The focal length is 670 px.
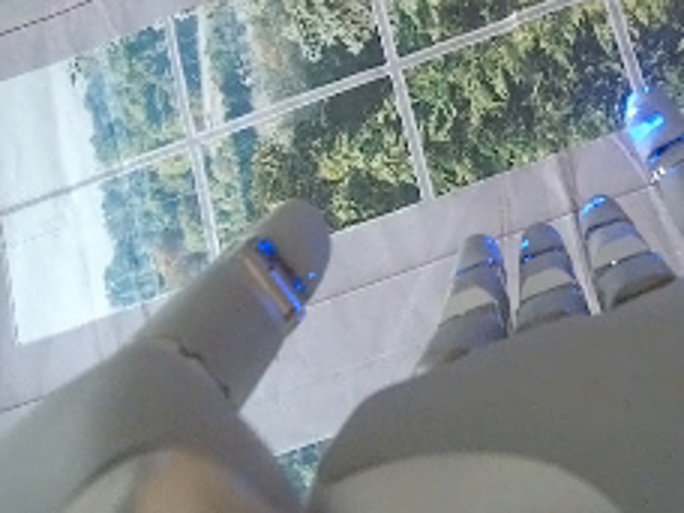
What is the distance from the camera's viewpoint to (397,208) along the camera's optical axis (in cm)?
58.1

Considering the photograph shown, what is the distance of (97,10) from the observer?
0.701 metres

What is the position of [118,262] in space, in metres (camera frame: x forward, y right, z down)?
(0.675, -0.186, 0.000)

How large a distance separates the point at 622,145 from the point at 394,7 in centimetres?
23.2

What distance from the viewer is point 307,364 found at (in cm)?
60.4

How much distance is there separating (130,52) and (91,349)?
0.817 feet

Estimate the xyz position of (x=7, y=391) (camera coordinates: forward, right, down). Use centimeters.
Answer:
(70.6, -27.6, 10.2)

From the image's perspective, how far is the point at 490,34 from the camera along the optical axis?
55.4 centimetres

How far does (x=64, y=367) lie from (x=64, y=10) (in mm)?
307

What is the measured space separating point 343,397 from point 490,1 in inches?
13.09

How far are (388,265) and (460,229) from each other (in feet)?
0.221

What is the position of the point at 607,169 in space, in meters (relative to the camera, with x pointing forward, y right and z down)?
(0.515, 0.217, -0.064)

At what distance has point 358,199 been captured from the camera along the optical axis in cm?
59.4

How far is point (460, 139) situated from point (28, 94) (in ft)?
1.379

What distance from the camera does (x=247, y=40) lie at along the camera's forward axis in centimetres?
64.0

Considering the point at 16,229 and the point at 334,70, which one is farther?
the point at 16,229

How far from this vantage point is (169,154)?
26.13 inches

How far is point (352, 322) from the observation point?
0.591 m

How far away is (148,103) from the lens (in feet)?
2.214
